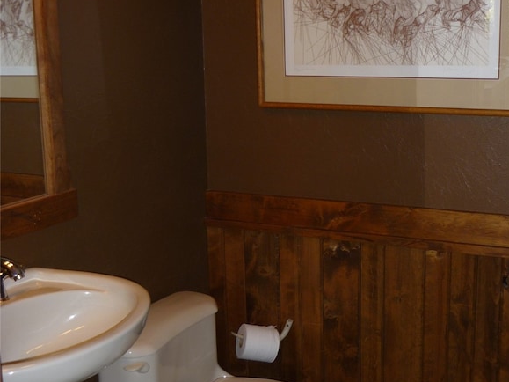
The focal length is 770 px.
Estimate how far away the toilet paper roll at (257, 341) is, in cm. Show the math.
Edges: (235, 343), (280, 343)
True size ~ 15.2 cm
Size in pixels = 280 - 235 = 45 px
Depth = focal length * true size / size in pixels = 770 * 15.2 / 45 = 260.1 cm
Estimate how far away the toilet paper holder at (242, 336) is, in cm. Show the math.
Edges: (231, 334), (291, 327)
True size ~ 21.9 cm
Size in pixels = sqrt((291 - 231)**2 + (334 - 327)**2) = 60 px
Depth = focal length * true size / size in pixels = 770 * 21.9 / 60 = 281.1 cm
